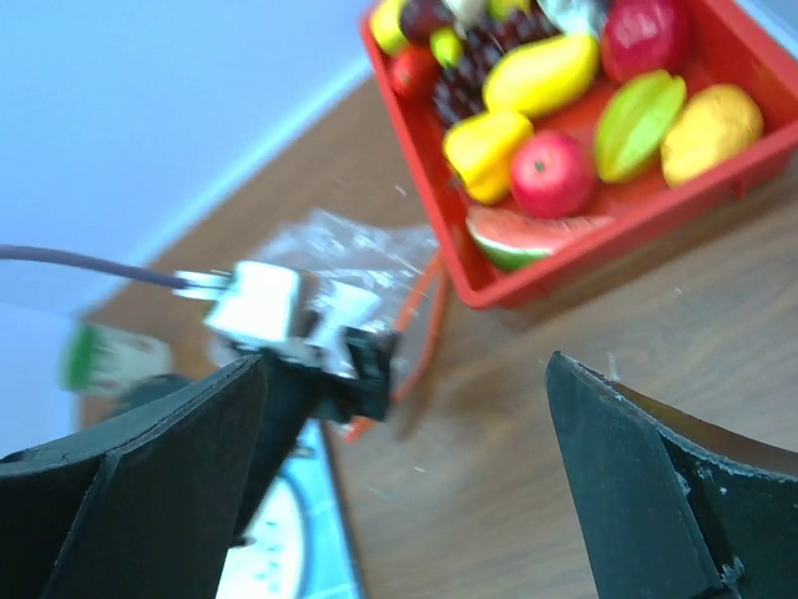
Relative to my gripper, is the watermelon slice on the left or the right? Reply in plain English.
I'd say right.

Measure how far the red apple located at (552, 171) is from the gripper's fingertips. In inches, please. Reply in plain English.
Around 12.8 inches, I'd say.

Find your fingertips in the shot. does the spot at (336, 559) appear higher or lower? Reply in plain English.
In the shot, the spot at (336, 559) appears lower than the fingertips.

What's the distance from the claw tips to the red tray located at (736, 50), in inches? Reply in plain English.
Estimated at 15.1 inches.

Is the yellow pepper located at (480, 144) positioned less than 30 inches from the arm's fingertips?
yes

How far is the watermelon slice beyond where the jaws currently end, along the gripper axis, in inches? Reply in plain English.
Still 10.1 inches.

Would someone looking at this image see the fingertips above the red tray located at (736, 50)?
No.

